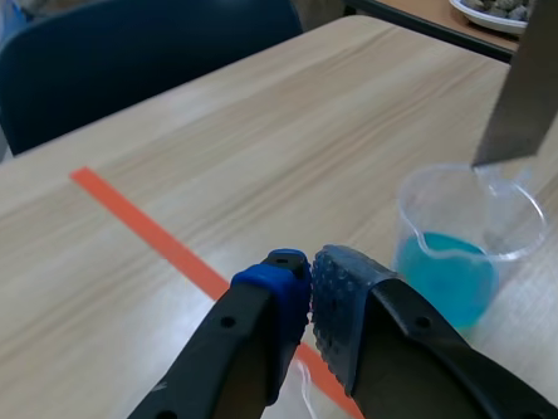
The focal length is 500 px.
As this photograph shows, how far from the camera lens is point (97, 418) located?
293 mm

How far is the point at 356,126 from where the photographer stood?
0.552 m

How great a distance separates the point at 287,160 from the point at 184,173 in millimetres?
103

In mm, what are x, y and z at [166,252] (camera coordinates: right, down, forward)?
(-92, 35, 401)

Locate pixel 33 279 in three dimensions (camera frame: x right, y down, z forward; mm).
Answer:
(-191, 55, 376)

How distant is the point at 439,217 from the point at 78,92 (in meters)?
0.421

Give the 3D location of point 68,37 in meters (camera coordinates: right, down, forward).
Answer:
(-0.236, -0.192, 0.562)

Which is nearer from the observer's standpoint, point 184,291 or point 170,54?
point 184,291

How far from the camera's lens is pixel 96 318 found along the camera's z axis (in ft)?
1.147

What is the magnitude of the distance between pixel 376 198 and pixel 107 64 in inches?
14.05

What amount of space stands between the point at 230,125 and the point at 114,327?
0.279 meters

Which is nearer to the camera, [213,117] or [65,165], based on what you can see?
[65,165]

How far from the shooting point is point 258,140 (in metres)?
0.529

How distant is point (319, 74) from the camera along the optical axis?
643mm

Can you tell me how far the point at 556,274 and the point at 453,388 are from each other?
38.5cm

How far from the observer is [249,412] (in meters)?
0.077

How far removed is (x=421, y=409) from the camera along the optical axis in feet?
0.227

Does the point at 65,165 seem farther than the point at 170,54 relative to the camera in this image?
No

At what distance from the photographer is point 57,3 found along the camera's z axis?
2332 mm

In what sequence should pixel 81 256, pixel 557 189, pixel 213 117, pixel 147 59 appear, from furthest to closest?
pixel 147 59, pixel 213 117, pixel 557 189, pixel 81 256

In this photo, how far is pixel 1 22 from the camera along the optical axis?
1.661m

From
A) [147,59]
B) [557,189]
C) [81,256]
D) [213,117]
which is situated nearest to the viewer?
[81,256]

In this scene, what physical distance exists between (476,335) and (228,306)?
12.25 inches
